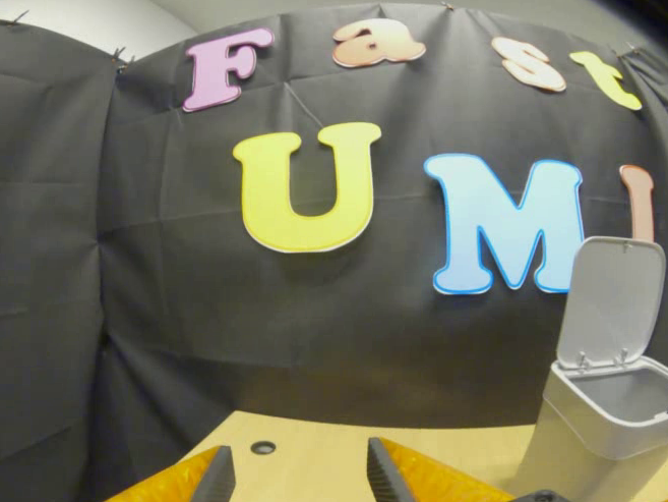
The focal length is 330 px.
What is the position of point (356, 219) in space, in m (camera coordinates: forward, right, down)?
(0.688, 0.048, -0.077)

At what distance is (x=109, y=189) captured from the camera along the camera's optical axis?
31.66 inches

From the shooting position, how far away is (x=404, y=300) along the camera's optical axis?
0.659 meters

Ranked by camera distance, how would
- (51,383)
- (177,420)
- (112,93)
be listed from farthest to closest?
(112,93)
(177,420)
(51,383)

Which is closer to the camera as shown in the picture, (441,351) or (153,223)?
(441,351)

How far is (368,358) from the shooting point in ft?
2.201

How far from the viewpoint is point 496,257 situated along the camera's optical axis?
613 mm

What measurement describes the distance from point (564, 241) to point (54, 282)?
1.253 meters

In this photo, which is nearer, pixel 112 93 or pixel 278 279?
pixel 278 279

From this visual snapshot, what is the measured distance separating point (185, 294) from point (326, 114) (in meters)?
0.620

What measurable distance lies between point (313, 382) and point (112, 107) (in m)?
1.183

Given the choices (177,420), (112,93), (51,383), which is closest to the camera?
(51,383)

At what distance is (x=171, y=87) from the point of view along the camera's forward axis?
2.692 feet

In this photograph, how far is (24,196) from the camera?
564 millimetres

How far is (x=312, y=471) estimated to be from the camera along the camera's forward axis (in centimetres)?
49.5

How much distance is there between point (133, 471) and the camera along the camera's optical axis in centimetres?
67.9

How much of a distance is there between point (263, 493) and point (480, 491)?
1.824ft

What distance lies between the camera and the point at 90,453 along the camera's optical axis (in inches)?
22.32

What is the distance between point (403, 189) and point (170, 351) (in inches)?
29.28

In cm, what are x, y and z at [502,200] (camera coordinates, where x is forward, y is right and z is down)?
(62.0, 35.7, -13.4)

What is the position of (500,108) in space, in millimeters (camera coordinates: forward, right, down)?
(650, 411, -407)

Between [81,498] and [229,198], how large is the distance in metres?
1.088

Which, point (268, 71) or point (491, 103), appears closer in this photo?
point (491, 103)
